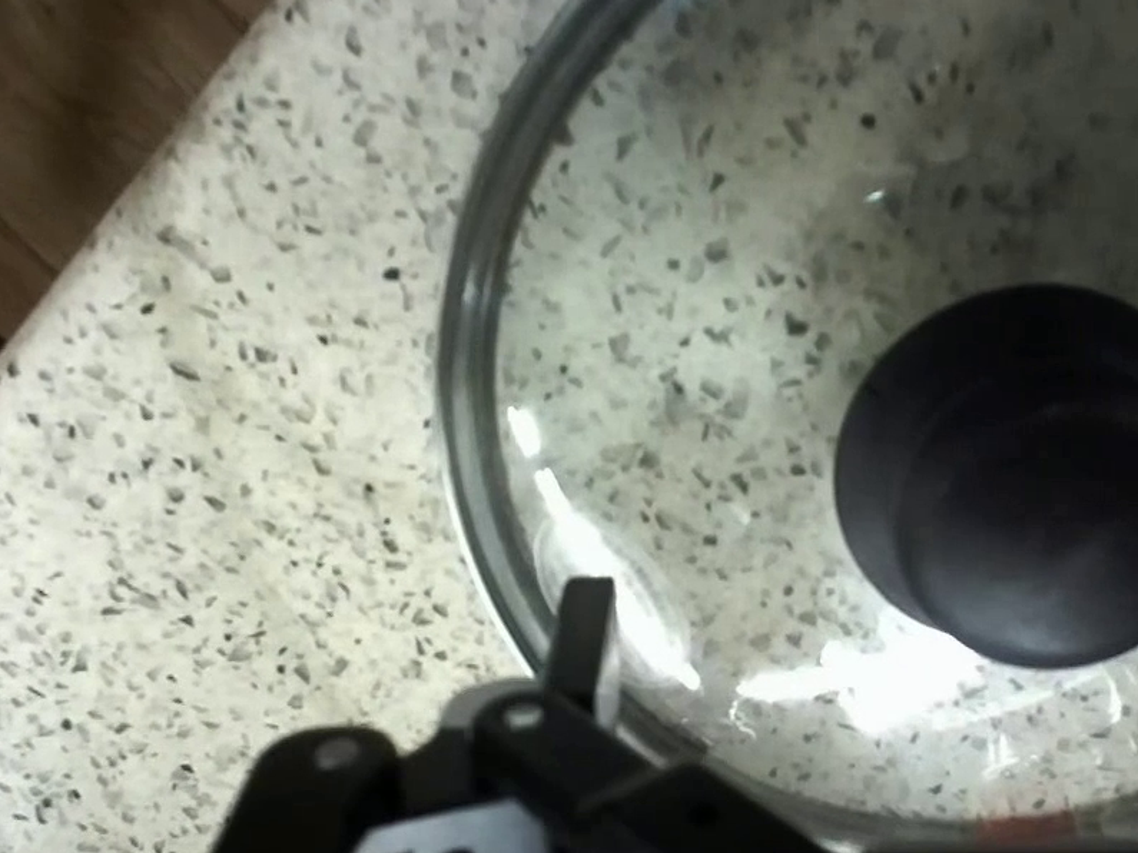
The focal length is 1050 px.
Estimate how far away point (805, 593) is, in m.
0.20
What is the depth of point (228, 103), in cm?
17.9
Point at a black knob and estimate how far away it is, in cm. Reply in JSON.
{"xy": [1048, 488], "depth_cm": 13.1}
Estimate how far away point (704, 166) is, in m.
0.18
